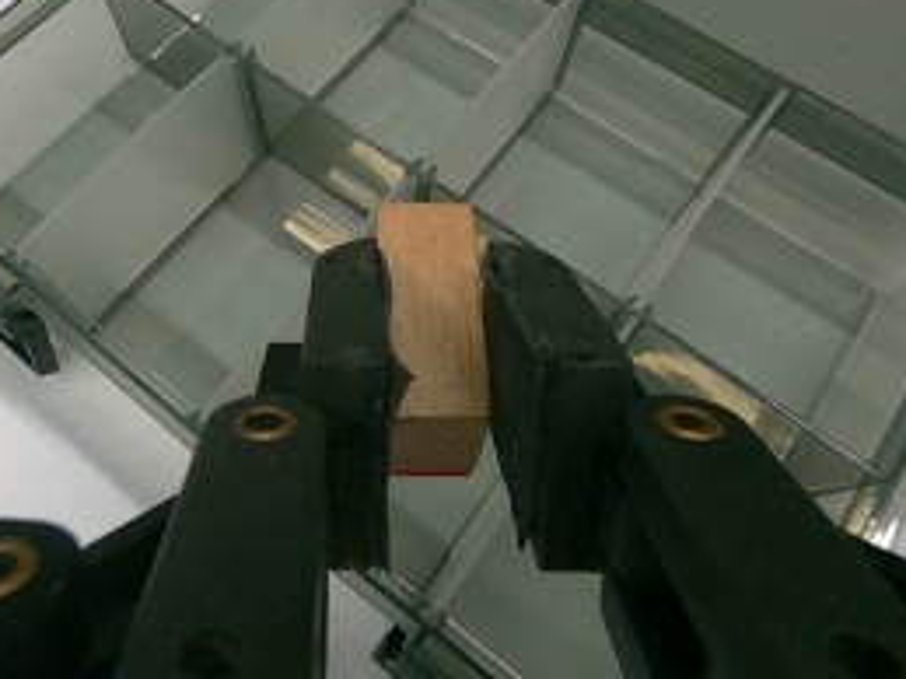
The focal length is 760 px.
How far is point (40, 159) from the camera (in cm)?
19.8
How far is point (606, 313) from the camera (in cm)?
12.9
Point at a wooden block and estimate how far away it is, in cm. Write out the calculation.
Position in the image: (432, 313)
Edges: (429, 203), (436, 473)
Span in pixels = √((436 − 429)² + (473 − 203)²) = 270 px
Physical span ≈ 3.4 cm
Depth = focal length × physical span ÷ span in pixels = 760 × 3.4 ÷ 270 = 9.6 cm
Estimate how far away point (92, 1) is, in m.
0.182
